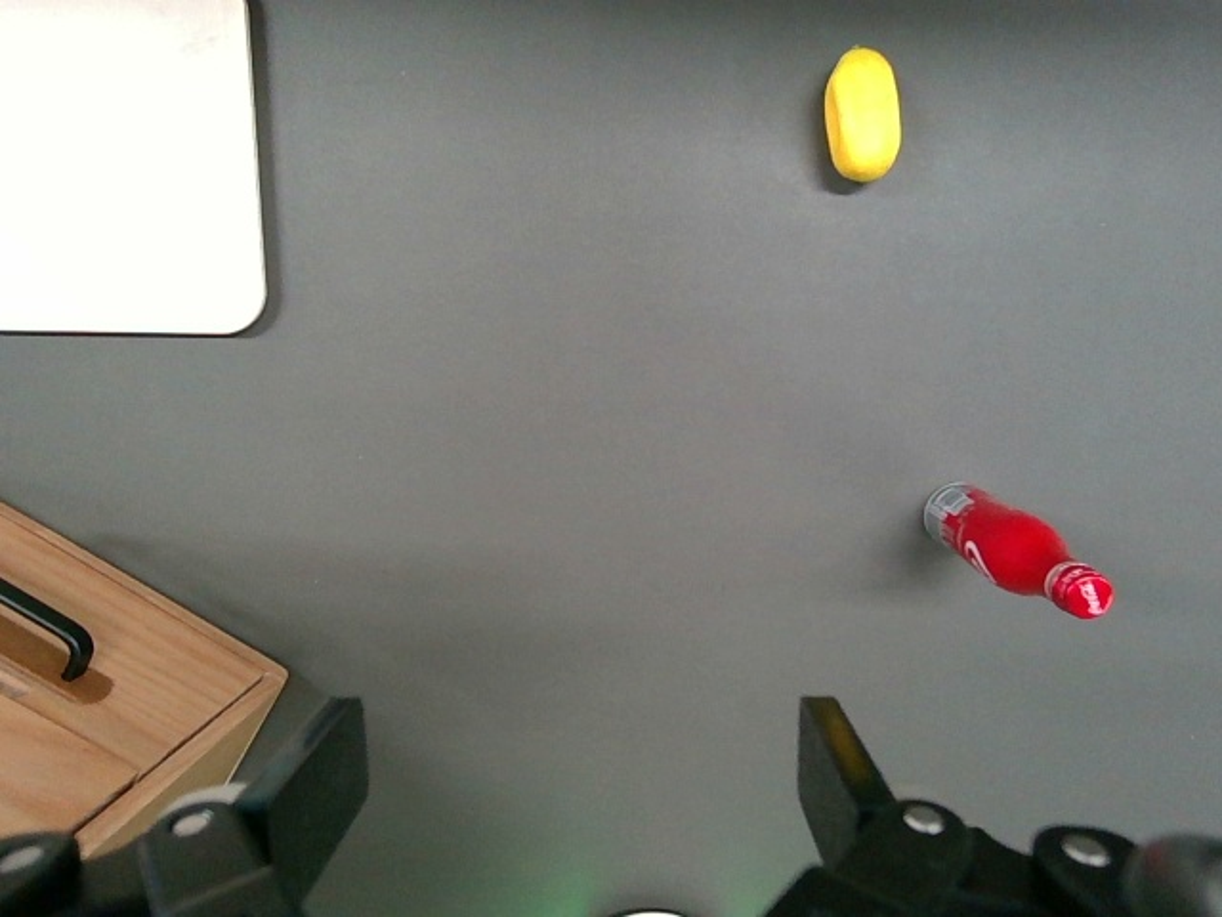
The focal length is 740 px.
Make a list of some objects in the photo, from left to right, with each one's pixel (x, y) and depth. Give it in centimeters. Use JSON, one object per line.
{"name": "white rectangular board", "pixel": [130, 191], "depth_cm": 55.0}
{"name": "wooden drawer box", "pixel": [167, 705], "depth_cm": 51.3}
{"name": "yellow mango", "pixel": [862, 106], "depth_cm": 49.5}
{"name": "red soda bottle", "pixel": [1014, 549], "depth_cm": 45.6}

